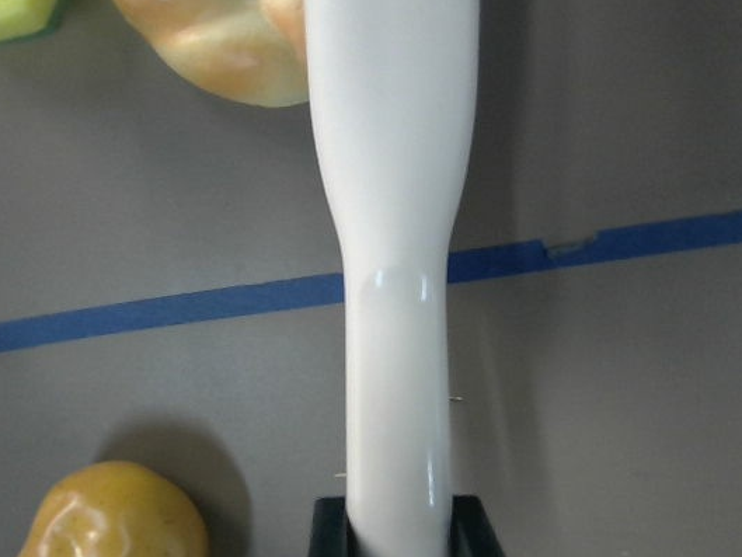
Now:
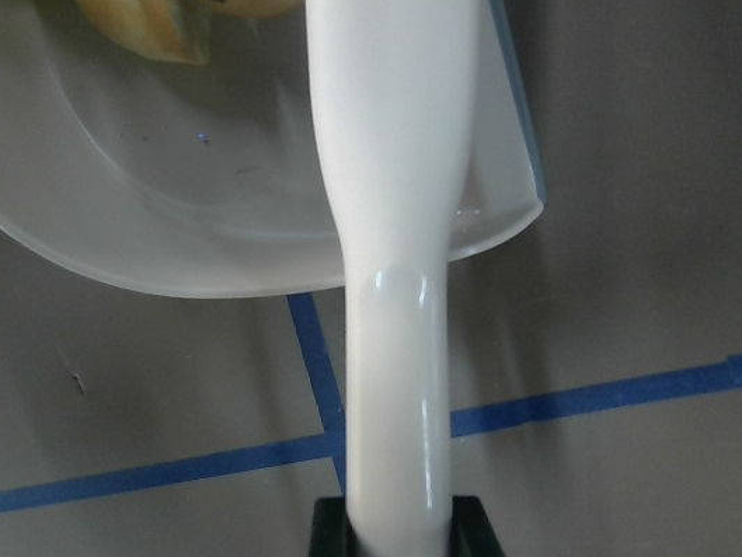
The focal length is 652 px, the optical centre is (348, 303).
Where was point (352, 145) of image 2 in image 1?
moved
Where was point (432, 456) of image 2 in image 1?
moved
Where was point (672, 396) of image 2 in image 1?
out of view
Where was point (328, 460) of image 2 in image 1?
out of view
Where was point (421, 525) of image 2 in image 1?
moved
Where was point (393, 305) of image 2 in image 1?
moved
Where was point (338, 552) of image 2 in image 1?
on the gripper
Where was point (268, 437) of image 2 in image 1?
out of view
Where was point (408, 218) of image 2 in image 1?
moved
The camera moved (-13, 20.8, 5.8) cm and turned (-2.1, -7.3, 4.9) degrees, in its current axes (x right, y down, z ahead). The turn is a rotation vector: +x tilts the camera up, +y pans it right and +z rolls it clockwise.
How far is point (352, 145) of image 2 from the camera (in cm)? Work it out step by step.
Match in image 1: it moved, so can't triangulate
Depth by eye ≈ 14.6 cm
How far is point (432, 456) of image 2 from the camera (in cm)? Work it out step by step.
Match in image 1: it moved, so can't triangulate
Depth by eye ≈ 14.3 cm
